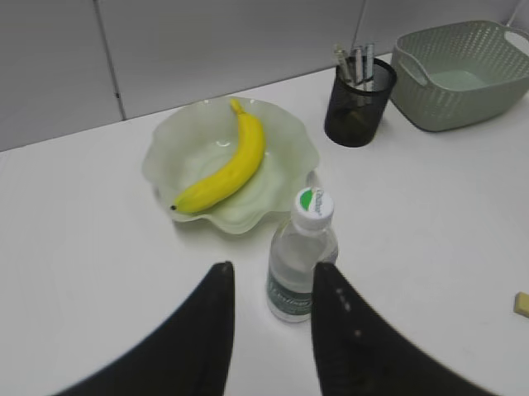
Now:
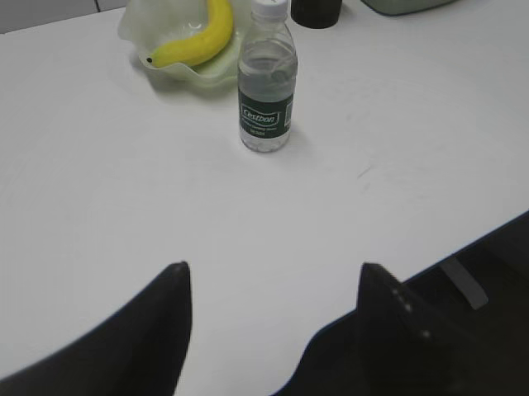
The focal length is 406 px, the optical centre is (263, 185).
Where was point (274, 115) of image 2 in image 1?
[308, 300]
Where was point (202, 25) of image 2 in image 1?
[230, 143]
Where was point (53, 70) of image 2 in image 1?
[69, 198]
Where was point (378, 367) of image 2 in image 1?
on the gripper
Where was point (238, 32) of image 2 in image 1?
[269, 153]
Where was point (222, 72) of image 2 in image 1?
[250, 219]
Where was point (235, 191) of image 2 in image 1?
[258, 380]
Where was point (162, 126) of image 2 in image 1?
[181, 280]
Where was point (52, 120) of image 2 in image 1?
[63, 267]
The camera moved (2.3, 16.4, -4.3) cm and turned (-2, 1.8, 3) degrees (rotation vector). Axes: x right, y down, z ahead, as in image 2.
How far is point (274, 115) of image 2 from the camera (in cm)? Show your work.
Same point in image 1: (308, 300)
Lens distortion: small
Without the rotation = (308, 300) rotated by (2, -1.8, -3) degrees = (300, 282)
Parallax in y = 282 − 115 = 167 px
Pixels from centre = 282 − 185 = 97 px
Depth = (focal length × move down − pixels from centre × move ahead) / parallax = (406 × 16.4 − 97 × (-4.3)) / 167 = (6658.4 − (-417.1)) / 167 = 7075.5 / 167 = 42.4 cm
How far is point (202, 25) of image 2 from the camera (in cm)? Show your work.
Same point in image 1: (230, 143)
Lens distortion: small
Without the rotation = (230, 143) rotated by (2, -1.8, -3) degrees = (214, 131)
Parallax in y = 131 − 25 = 106 px
Pixels from centre = 131 − 185 = -54 px
Depth = (focal length × move down − pixels from centre × move ahead) / parallax = (406 × 16.4 − (-54) × (-4.3)) / 106 = (6658.4 − 232.2) / 106 = 6426.2 / 106 = 60.6 cm
